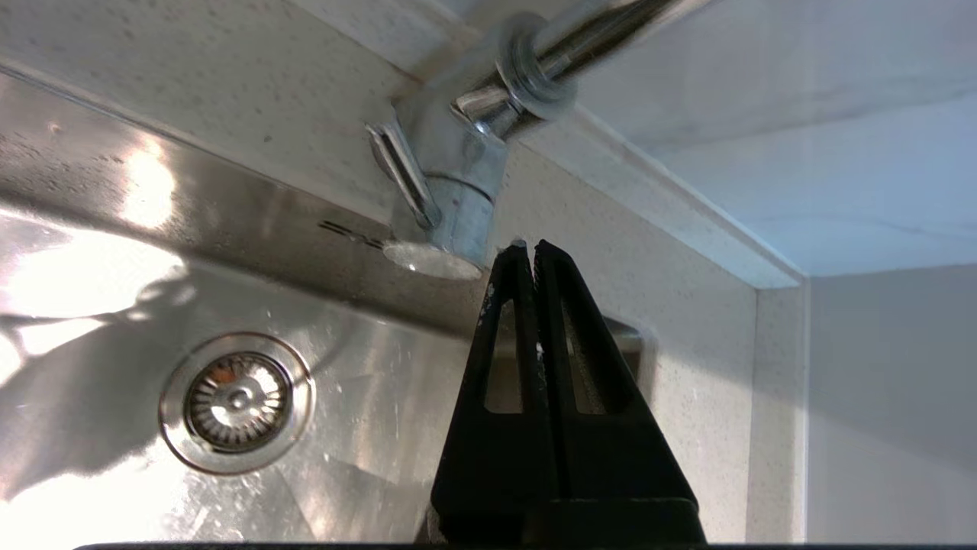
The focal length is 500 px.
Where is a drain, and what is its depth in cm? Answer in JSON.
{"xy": [235, 403], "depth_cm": 43.2}
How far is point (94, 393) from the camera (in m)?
0.375
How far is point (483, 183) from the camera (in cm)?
21.9
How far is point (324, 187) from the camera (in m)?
0.263
